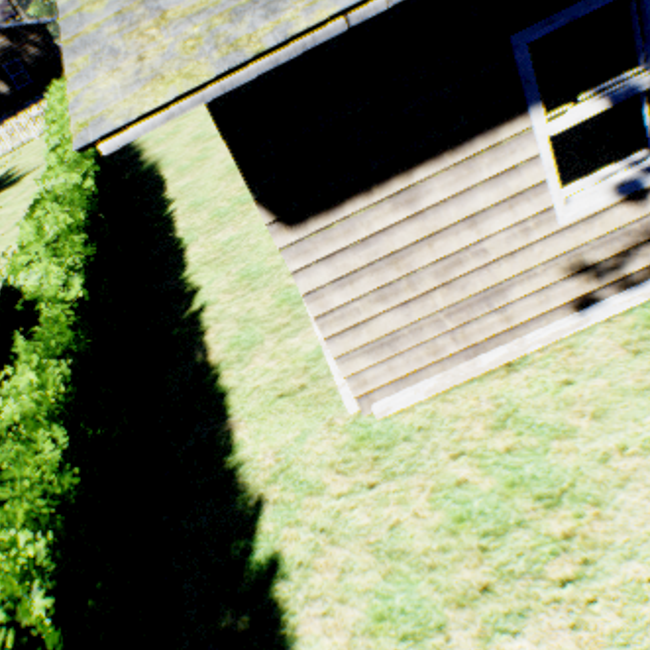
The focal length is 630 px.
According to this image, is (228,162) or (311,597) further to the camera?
(228,162)

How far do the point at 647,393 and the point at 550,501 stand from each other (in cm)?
118

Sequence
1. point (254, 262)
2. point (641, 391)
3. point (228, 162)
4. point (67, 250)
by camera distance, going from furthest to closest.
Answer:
1. point (228, 162)
2. point (254, 262)
3. point (67, 250)
4. point (641, 391)

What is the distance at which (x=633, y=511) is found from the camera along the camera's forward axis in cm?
450

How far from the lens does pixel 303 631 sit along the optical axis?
463 centimetres

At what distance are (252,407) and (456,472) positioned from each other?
2.36 m

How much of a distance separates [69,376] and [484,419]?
11.8 ft

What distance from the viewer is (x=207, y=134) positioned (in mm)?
16302

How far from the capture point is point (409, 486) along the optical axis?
526 cm

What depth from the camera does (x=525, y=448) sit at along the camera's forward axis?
5151 mm

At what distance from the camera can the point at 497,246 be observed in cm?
527

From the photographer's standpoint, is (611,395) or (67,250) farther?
(67,250)

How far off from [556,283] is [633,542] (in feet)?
6.92

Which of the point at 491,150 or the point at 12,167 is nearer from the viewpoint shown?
the point at 491,150

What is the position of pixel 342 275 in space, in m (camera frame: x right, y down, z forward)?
(0.12, -0.41, 5.09)

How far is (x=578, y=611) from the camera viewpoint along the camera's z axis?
13.6ft

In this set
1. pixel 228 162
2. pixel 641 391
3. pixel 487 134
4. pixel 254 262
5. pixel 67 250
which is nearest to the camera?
pixel 487 134

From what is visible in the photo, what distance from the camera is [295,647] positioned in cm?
456

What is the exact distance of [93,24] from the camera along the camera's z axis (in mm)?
3585

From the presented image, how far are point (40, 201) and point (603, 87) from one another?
8981mm

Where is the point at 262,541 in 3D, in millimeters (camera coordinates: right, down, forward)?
(-554, 1769, 5348)

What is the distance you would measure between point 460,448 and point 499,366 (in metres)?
0.95

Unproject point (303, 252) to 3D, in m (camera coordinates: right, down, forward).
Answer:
(-0.19, -0.58, 4.90)
